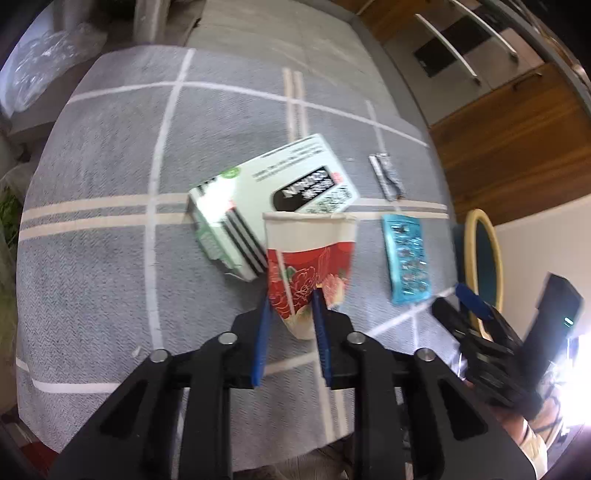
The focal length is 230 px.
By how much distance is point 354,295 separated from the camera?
0.19 m

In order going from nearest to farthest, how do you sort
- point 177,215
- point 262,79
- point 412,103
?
point 177,215
point 262,79
point 412,103

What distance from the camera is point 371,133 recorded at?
25.8 centimetres

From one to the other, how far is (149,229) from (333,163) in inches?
6.20

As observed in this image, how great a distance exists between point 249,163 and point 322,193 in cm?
6.2

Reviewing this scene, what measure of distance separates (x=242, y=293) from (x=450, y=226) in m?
0.34

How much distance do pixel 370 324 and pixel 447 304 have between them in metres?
0.07

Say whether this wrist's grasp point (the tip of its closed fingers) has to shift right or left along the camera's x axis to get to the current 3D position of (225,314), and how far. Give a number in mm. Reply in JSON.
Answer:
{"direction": "left", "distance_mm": 44}

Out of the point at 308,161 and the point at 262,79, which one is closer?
the point at 308,161

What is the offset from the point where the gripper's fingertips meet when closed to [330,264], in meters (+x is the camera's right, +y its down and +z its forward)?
(0.022, -0.022, 0.004)

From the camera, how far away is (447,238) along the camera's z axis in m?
0.29

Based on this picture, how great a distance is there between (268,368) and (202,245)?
0.322 ft

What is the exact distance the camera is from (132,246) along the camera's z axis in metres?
0.12

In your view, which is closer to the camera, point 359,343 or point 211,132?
point 359,343

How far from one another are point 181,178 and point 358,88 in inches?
33.40

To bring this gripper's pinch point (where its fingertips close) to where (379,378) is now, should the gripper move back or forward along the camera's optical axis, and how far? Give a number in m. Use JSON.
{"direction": "back", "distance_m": 0.074}

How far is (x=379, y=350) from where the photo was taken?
0.07 meters

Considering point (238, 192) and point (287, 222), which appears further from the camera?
point (238, 192)

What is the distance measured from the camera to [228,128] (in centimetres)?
17.0

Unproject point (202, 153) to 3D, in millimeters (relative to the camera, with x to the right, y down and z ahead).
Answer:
(-70, -69, 156)

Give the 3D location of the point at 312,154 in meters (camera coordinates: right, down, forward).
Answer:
(0.016, -0.074, 0.181)

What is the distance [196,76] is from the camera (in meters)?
0.16

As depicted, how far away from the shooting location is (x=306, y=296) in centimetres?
12.3

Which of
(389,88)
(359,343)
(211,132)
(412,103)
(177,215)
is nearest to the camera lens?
(359,343)

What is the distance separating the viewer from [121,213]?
0.396 ft

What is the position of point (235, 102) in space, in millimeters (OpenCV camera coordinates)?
(-53, -130, 177)

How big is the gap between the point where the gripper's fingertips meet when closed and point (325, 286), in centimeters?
2.2
